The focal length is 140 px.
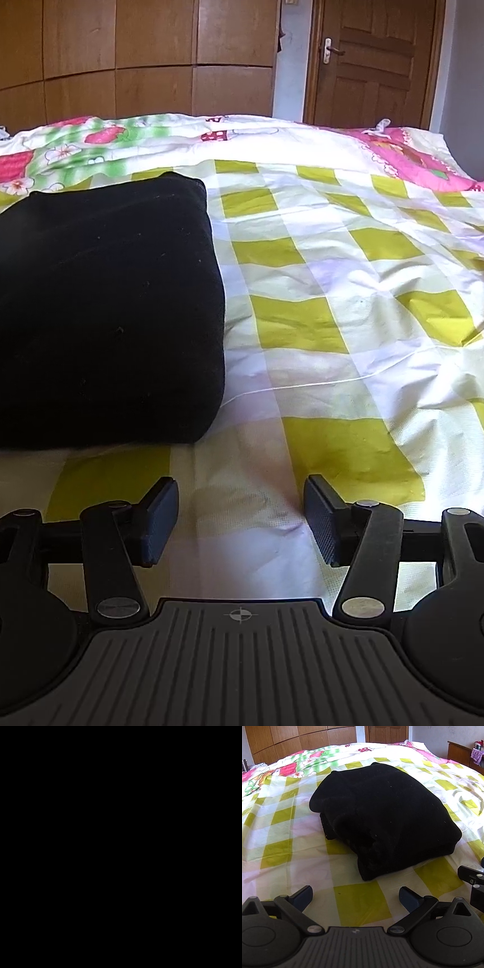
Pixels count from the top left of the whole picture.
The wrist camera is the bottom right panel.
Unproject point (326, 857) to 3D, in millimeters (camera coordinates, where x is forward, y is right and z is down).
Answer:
(193, -51, 14)

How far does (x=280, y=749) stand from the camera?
58.03 inches

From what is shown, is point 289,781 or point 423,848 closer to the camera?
point 423,848

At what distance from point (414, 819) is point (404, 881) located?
0.254 ft

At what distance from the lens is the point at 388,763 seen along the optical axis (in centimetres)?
42.7

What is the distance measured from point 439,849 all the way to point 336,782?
207mm

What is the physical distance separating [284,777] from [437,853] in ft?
1.635

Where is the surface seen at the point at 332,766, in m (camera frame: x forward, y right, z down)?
(0.429, -0.104, -0.285)

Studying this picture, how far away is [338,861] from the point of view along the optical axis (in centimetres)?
18.8

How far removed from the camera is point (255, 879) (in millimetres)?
154

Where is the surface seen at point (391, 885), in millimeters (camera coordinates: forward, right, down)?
(166, 36, 47)

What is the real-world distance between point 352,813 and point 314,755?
68.9 cm

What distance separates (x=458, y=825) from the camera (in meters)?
0.226

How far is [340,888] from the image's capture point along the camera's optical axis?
0.161 meters

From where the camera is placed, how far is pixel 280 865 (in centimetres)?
17.8

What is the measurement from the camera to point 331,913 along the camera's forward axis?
0.137 meters

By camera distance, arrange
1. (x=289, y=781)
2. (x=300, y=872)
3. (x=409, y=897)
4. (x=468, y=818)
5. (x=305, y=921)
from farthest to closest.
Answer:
(x=289, y=781) > (x=468, y=818) > (x=300, y=872) > (x=409, y=897) > (x=305, y=921)

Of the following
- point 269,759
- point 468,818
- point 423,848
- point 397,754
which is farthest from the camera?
point 269,759

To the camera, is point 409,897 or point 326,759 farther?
point 326,759

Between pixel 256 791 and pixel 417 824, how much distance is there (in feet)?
1.947

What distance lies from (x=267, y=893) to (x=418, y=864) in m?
0.207

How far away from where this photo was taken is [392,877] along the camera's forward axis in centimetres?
17.4

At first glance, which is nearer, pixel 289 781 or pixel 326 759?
pixel 289 781
